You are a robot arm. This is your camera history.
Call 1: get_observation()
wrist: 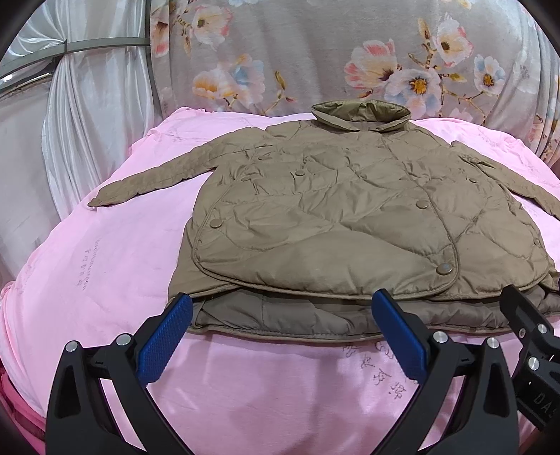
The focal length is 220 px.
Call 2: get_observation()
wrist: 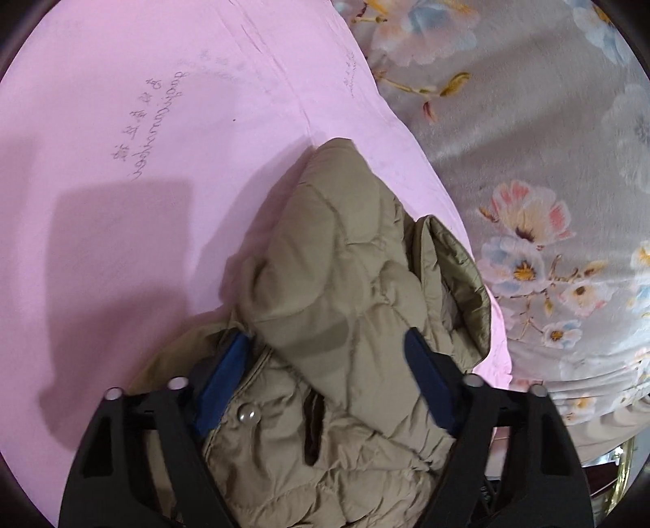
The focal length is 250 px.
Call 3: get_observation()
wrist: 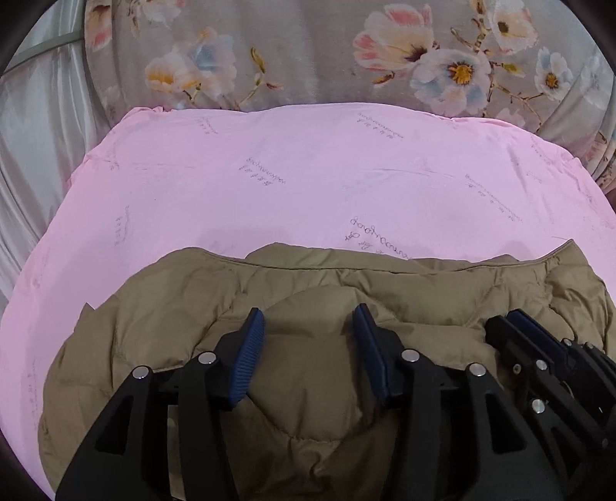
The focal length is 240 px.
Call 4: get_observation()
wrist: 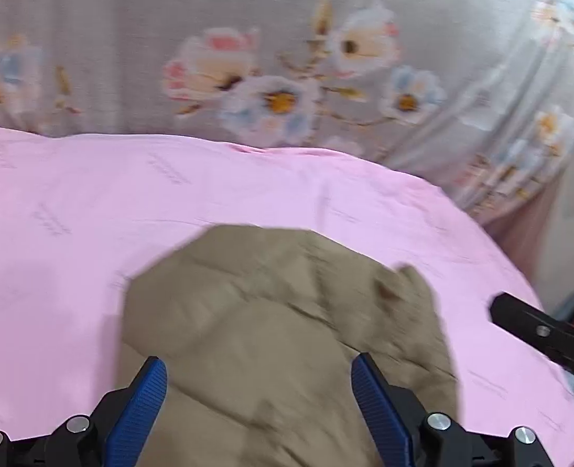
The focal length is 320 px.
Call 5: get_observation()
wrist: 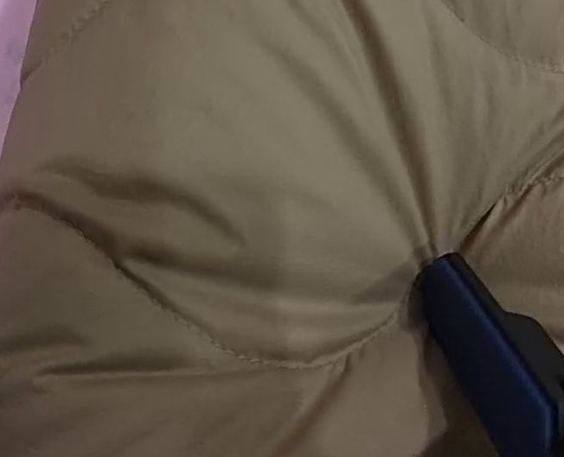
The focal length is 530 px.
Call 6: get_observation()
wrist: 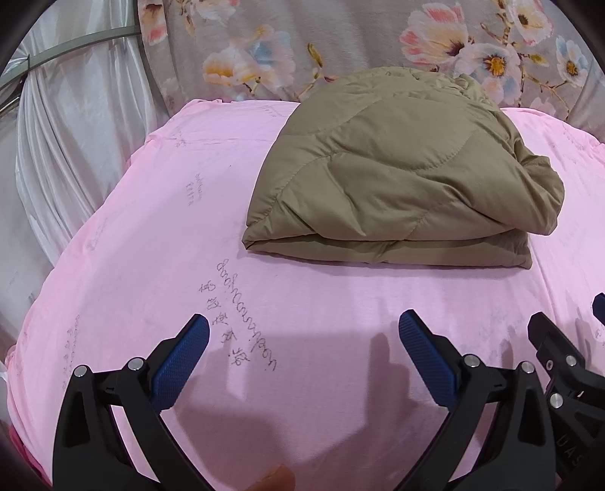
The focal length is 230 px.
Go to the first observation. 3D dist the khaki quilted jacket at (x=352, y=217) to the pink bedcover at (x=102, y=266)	30 cm
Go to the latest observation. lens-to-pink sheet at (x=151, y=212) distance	30 cm
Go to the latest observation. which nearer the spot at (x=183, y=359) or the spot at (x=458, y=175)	the spot at (x=183, y=359)
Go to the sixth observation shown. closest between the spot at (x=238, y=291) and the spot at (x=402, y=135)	the spot at (x=402, y=135)
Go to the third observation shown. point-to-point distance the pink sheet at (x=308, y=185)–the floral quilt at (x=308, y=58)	34 cm
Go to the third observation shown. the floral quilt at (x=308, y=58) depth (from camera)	39 cm
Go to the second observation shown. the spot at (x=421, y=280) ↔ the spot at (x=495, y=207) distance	34 cm
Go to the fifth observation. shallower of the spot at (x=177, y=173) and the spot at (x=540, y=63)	the spot at (x=177, y=173)
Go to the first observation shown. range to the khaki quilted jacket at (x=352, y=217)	19 cm
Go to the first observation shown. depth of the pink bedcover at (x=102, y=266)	21 cm
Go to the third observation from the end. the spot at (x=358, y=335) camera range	22 cm
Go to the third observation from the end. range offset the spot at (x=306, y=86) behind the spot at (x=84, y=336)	35 cm
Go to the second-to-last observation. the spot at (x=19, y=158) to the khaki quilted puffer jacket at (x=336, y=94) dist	6 cm
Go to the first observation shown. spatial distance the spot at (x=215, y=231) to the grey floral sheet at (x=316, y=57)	64 cm
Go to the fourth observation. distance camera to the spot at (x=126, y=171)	53 cm
